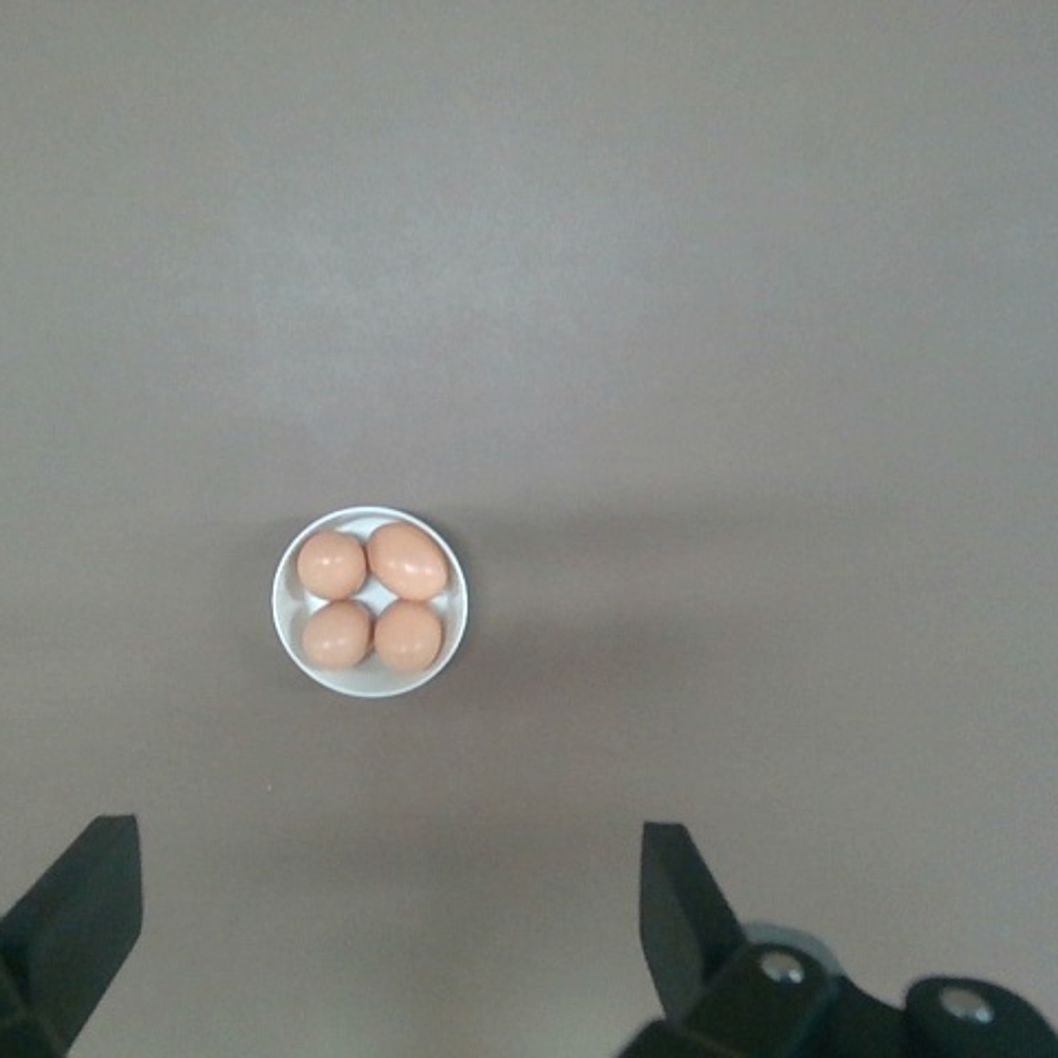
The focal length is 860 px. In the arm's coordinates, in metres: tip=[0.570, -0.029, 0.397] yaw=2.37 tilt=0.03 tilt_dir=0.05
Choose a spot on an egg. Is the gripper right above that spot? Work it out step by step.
Egg: pixel (408, 560)
Going straight down, the gripper lands at: (443, 548)
Error right in the picture ~ -0.021 m
Error up in the picture ~ -0.007 m
Picture right, in the arm's axes = (cos(yaw), sin(yaw)) = (cos(2.37), sin(2.37)) = (-0.717, 0.697)
Picture up, in the arm's axes = (-sin(yaw), cos(yaw)) = (-0.697, -0.717)
Move = error right * picture right + error up * picture up = -0.021 * (-0.717, 0.697) + (-0.007) * (-0.697, -0.717) = (0.020, -0.010) m
Goal = tip + move = (0.570, -0.029) + (0.020, -0.010) = (0.590, -0.039) m
Length of the move = sqrt(0.020**2 + (-0.010)**2) = 0.022 m
Lined up (within 0.02 m)? 0.022 >= 0.02, so no
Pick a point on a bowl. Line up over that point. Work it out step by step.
Bowl: pixel (373, 677)
Going straight down, the gripper lands at: (443, 548)
Error right in the picture ~ -0.046 m
Error up in the picture ~ -0.084 m
Picture right, in the arm's axes = (cos(yaw), sin(yaw)) = (cos(2.37), sin(2.37)) = (-0.717, 0.697)
Picture up, in the arm's axes = (-sin(yaw), cos(yaw)) = (-0.697, -0.717)
Move = error right * picture right + error up * picture up = -0.046 * (-0.717, 0.697) + (-0.084) * (-0.697, -0.717) = (0.092, 0.028) m
Goal = tip + move = (0.570, -0.029) + (0.092, 0.028) = (0.662, -0.001) m
Length of the move = sqrt(0.092**2 + 0.028**2) = 0.096 m
Lined up before moving (within 0.02 m)? 0.096 >= 0.02, so no
